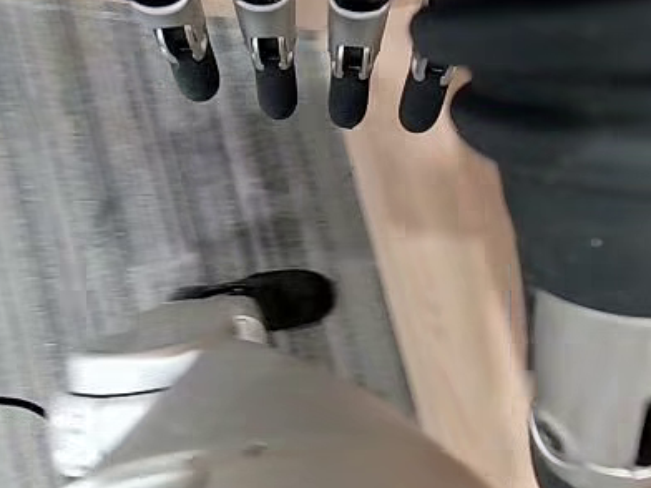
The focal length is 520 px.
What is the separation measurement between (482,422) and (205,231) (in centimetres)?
36.5

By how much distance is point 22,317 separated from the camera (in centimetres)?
53.6

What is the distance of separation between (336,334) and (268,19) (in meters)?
0.48

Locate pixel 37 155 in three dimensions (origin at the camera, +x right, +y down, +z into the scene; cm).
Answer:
(-30.7, -9.5, 54.9)

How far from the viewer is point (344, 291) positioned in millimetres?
613

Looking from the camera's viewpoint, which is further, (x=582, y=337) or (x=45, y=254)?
(x=45, y=254)

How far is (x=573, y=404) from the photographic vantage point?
0.08 metres

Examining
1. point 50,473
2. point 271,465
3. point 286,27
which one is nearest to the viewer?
point 271,465

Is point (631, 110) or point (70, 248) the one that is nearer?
point (631, 110)

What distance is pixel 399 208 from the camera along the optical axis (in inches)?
22.20

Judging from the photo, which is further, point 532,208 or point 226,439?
point 226,439

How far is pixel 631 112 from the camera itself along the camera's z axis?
0.05m

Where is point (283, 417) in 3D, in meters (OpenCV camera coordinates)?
(-0.011, 0.044, 0.132)

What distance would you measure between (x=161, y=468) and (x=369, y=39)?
0.440 feet

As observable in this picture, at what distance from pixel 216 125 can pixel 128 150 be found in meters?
0.10

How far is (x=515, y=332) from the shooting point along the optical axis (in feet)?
1.89

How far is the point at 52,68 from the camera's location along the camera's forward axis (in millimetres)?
558

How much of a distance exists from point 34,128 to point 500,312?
0.54 m

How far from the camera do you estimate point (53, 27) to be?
1.837 feet

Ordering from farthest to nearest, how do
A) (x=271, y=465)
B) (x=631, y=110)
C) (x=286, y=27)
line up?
1. (x=286, y=27)
2. (x=271, y=465)
3. (x=631, y=110)

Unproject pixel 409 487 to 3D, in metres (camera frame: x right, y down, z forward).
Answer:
(0.016, 0.048, 0.103)

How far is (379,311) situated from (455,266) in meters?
0.11

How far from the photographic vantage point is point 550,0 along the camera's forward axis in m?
0.05
